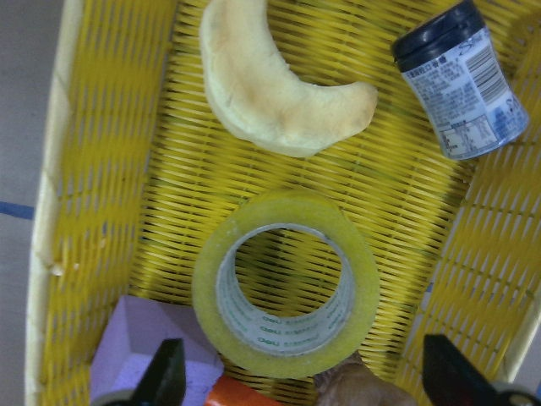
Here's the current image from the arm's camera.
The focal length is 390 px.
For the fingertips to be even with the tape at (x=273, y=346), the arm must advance 8 cm.
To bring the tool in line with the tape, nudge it left.
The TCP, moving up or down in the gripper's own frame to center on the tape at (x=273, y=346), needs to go 4 cm down.
